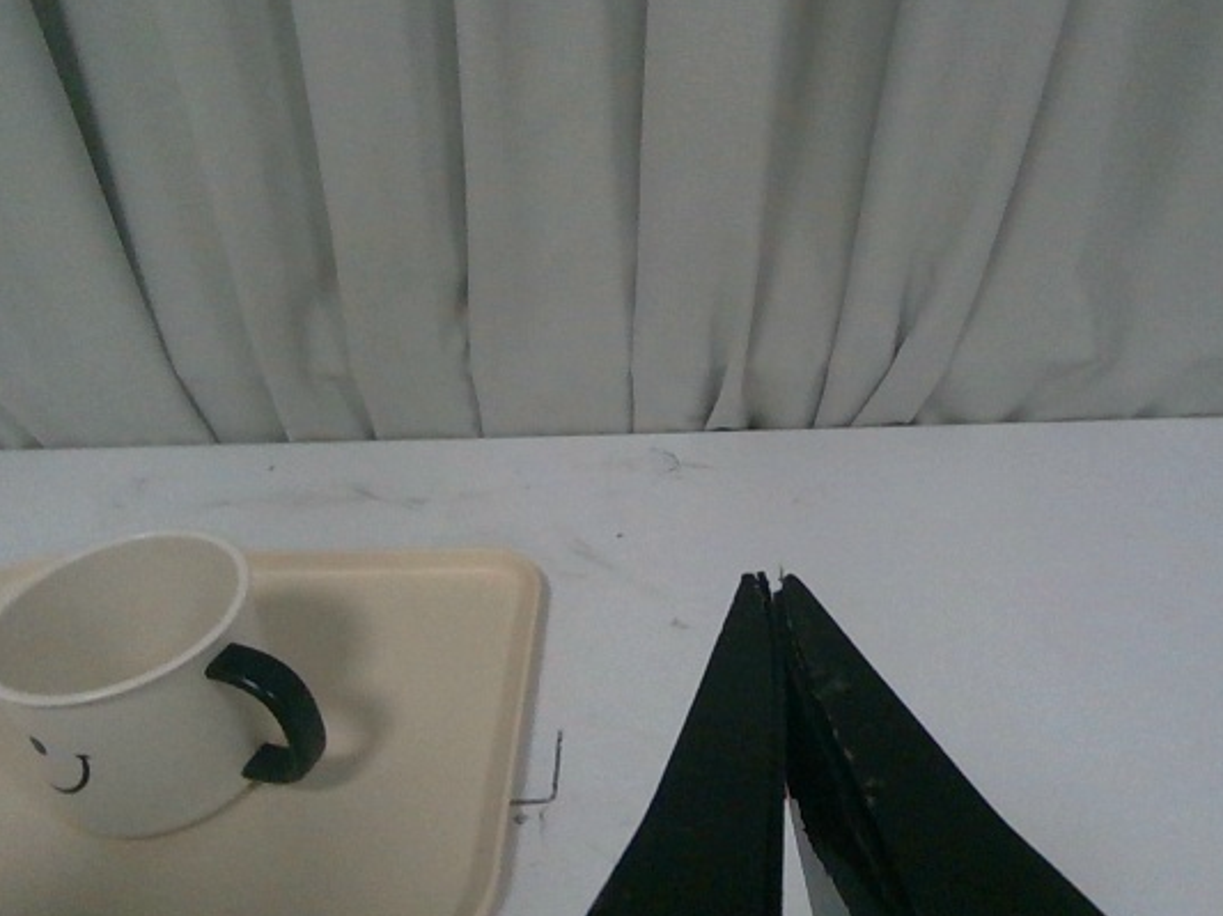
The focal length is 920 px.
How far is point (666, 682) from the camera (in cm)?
43.9
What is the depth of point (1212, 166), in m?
0.51
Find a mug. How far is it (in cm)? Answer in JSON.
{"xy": [125, 687], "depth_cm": 30.6}
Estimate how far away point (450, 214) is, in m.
0.51
